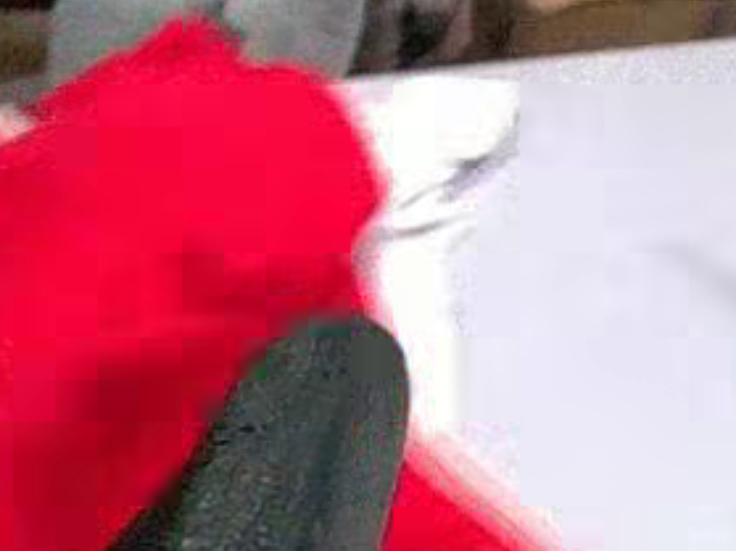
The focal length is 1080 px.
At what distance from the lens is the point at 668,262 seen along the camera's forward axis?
413 mm

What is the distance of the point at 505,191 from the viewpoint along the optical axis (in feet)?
1.578

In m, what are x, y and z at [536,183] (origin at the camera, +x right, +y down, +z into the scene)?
(0.077, -0.042, 0.485)

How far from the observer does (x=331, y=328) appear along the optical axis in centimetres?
9.2

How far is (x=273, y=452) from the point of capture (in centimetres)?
7.3

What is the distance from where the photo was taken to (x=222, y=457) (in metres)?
0.073

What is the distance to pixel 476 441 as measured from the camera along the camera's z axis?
32.1 cm

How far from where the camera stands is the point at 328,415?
3.06 inches

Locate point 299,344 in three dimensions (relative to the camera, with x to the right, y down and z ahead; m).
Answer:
(-0.005, 0.006, 0.088)

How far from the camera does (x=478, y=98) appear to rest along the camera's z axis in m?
0.568

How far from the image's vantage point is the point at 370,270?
16.76 inches

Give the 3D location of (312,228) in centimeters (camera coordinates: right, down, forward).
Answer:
(-1.7, -1.5, 34.3)
